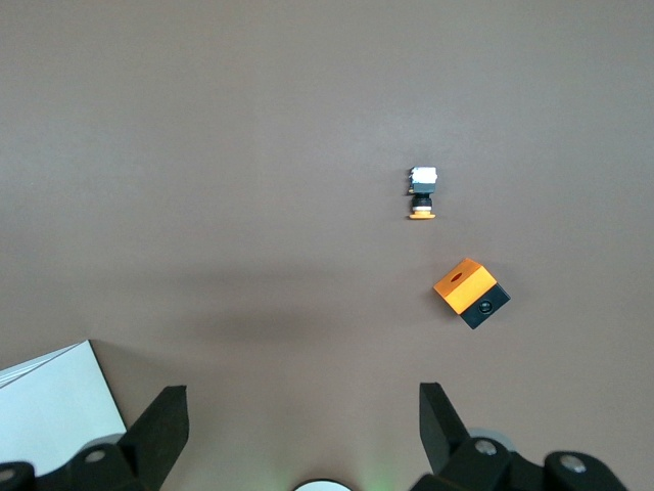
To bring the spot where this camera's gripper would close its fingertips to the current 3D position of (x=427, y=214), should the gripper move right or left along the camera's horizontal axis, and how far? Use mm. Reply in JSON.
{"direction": "right", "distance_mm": 160}

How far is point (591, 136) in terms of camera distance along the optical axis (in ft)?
1.971

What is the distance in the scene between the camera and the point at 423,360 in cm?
65.8

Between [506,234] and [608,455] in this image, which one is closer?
[506,234]

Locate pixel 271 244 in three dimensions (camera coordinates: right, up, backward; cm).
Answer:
(-9.4, 0.3, -64.1)

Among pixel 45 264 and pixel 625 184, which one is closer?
pixel 625 184

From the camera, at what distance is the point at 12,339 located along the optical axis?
2.224 ft

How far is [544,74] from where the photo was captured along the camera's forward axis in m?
0.591

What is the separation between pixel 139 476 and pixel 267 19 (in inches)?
24.93

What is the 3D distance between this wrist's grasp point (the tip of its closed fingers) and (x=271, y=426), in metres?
0.585

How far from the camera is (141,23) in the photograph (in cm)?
60.1

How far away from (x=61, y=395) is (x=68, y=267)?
0.673 ft

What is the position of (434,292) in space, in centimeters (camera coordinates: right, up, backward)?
(17.1, -7.3, -64.2)

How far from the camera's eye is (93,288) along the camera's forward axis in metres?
0.661

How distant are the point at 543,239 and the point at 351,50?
420 mm

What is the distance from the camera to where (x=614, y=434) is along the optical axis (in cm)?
66.4

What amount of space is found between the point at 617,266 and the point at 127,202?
79.6 cm

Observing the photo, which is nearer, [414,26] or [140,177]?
[414,26]

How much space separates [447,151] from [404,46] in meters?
0.171

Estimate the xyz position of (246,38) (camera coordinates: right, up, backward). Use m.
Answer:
(-0.126, 0.318, -0.600)

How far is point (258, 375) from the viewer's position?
0.672m

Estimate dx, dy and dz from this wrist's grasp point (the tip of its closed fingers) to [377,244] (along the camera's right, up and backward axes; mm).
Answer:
(88, 63, -472)

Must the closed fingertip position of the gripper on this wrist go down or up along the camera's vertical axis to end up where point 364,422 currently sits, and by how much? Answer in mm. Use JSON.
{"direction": "down", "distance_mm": 242}

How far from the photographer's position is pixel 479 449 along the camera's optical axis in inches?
4.06

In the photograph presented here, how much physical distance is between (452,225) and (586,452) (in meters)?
0.459
